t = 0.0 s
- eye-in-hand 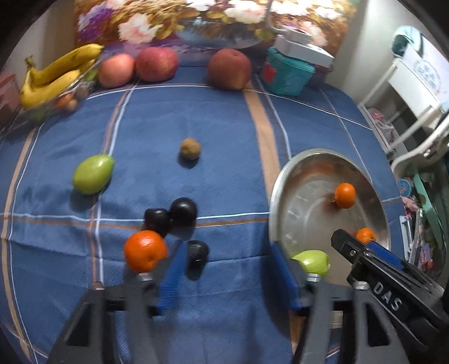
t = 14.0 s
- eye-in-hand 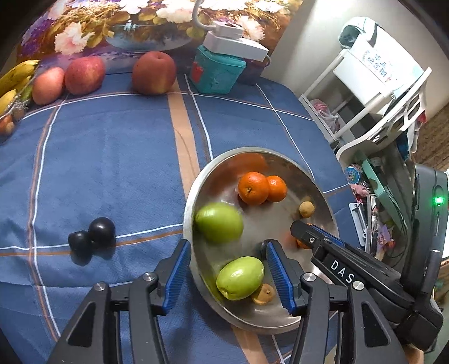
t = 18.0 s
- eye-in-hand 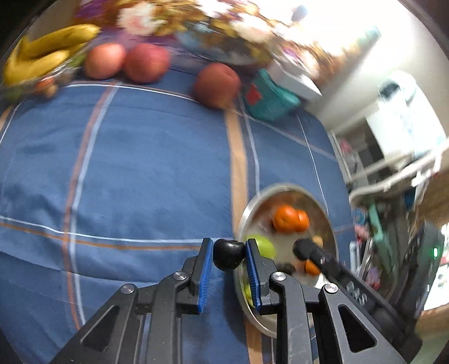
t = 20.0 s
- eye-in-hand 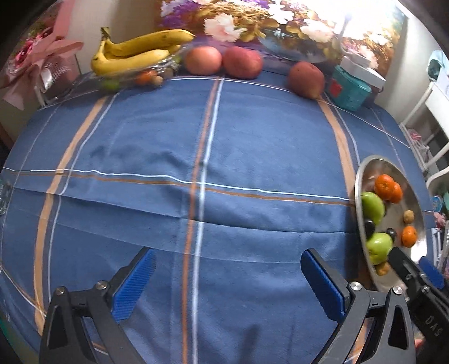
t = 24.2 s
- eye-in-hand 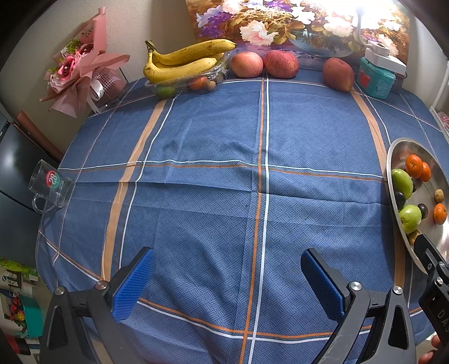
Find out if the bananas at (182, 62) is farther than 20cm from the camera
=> Yes
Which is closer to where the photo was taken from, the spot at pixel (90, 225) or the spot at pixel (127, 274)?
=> The spot at pixel (127, 274)
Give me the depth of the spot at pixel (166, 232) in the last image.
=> 21.1cm
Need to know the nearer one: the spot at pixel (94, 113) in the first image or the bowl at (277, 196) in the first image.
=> The bowl at (277, 196) in the first image
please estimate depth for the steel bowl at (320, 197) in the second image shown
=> 24.9cm
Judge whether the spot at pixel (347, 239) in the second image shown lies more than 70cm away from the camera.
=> No
